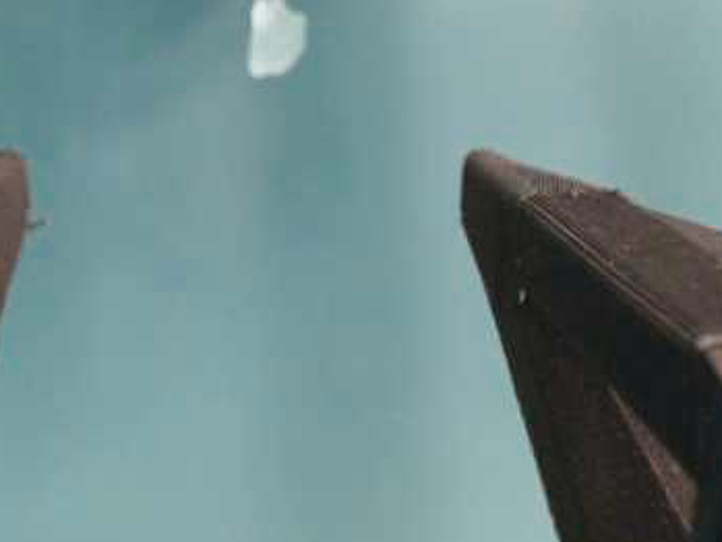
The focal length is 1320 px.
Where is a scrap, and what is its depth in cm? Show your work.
Position in the image: (278, 38)
Endpoints: (249, 37), (307, 37)
Size in pixels = 307 - 249 = 58 px
Real size ≈ 1.3 cm
Distance from the camera = focal length × real size / size in pixels = 1320 × 1.3 / 58 = 29.6 cm
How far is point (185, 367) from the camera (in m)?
0.268
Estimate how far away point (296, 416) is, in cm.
26.4
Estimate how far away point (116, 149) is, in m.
0.282
